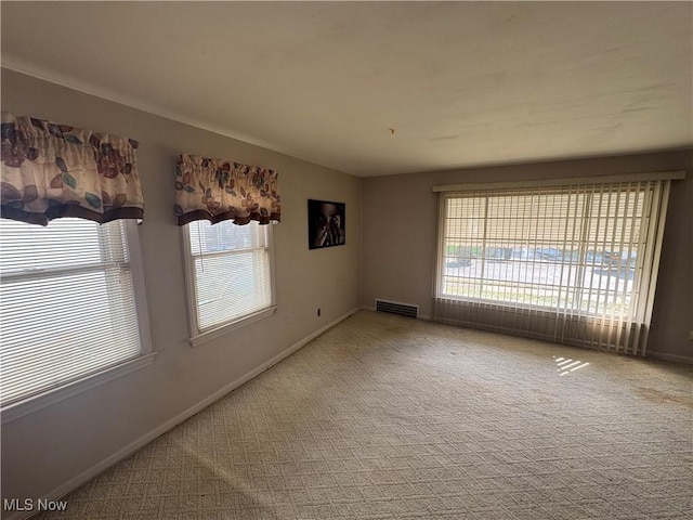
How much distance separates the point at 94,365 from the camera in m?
1.67

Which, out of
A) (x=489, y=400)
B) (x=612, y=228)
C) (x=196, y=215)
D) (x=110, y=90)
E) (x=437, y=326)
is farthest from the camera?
(x=437, y=326)

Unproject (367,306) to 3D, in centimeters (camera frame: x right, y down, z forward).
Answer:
(37, 80, 486)

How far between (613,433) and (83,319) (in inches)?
142

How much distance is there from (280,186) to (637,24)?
261cm

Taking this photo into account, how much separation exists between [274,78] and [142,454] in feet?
8.11

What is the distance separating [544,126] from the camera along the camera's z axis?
2176 mm

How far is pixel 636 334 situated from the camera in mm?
3127

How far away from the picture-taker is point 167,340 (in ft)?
6.68

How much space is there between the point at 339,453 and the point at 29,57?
268 cm

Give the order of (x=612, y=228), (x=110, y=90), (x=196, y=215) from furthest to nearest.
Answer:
(x=612, y=228), (x=196, y=215), (x=110, y=90)

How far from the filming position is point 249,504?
1537 mm

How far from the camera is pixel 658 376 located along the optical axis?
9.02ft

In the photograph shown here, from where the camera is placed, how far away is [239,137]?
2.44 metres

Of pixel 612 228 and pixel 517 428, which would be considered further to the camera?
pixel 612 228

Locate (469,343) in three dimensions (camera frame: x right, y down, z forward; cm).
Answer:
(154, 105, 353)

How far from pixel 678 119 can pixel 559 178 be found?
1307 mm

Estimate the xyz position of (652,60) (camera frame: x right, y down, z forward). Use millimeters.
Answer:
(1404, -917, 1289)

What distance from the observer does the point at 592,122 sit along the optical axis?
82.7 inches

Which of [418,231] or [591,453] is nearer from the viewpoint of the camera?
[591,453]

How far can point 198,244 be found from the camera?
220 centimetres

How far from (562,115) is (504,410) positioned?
2.28m

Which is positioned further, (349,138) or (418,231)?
(418,231)
